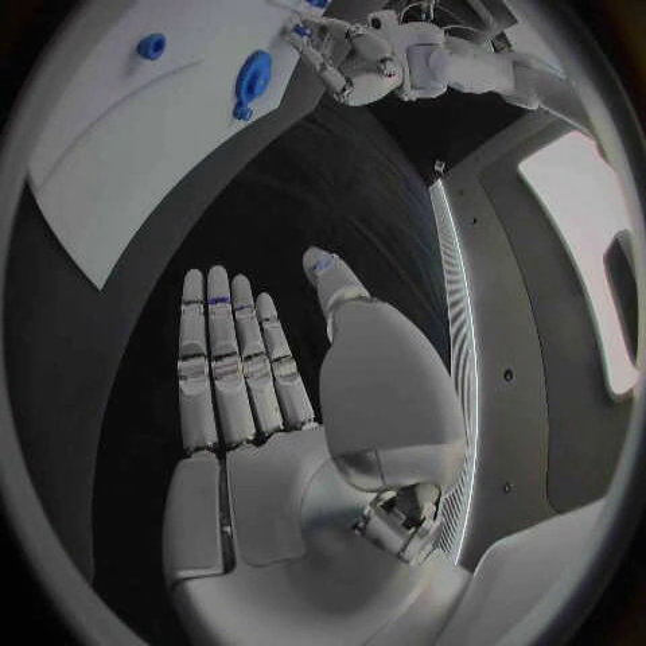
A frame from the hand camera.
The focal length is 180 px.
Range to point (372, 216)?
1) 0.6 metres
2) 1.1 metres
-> 2
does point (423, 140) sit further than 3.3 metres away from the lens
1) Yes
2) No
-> 2
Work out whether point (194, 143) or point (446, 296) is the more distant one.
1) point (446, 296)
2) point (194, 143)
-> 1
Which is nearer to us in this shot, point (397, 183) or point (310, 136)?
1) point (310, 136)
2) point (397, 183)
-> 1
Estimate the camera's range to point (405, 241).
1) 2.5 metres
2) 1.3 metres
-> 2
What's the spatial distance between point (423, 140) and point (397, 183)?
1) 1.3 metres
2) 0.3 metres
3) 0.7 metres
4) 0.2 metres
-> 1
